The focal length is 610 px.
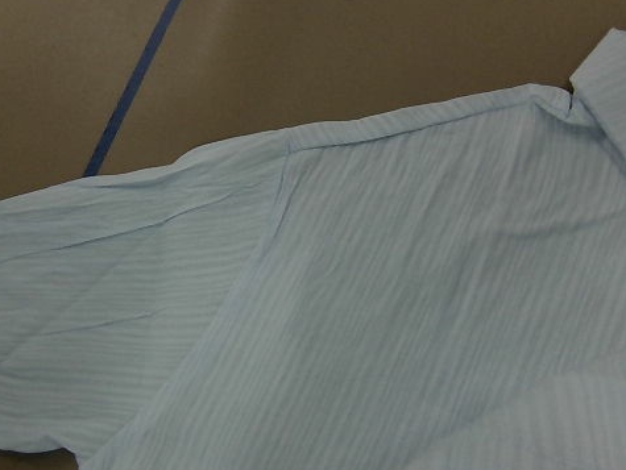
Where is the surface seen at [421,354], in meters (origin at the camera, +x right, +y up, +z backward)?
(0.054, -0.060, -0.310)

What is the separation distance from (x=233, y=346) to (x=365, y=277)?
0.082 m

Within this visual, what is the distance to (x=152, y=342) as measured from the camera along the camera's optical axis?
346mm

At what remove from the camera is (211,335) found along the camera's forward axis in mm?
339

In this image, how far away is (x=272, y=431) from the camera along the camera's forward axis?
316mm

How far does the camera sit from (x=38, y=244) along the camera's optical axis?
383mm

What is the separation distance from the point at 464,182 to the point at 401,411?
0.410 feet

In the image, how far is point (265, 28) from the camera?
15.45 inches

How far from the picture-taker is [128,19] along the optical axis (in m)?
0.423

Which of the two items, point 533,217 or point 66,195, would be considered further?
point 66,195

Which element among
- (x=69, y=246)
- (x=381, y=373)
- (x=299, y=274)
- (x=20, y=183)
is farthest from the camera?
(x=20, y=183)

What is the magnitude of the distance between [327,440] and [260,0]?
10.93 inches

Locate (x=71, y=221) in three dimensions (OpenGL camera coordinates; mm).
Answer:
(-153, 8, -381)

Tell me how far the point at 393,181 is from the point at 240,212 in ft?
0.296

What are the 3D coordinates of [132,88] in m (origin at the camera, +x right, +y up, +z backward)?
(-0.121, 0.098, -0.404)

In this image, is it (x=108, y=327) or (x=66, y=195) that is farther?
(x=66, y=195)

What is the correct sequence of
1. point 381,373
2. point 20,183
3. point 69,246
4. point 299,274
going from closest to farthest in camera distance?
point 381,373 → point 299,274 → point 69,246 → point 20,183

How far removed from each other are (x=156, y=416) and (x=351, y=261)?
0.137 m

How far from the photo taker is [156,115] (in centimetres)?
39.4

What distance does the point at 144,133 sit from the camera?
39.1cm

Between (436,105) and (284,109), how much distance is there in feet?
0.299

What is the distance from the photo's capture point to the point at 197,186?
1.200 feet

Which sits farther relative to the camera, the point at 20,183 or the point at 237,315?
the point at 20,183
